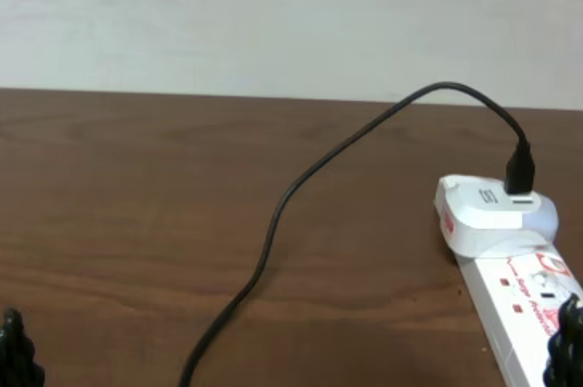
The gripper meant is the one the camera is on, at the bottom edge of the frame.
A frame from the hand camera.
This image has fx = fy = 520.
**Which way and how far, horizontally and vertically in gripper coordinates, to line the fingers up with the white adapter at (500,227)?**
right 13.5 cm / down 9.2 cm

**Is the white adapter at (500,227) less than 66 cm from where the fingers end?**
yes

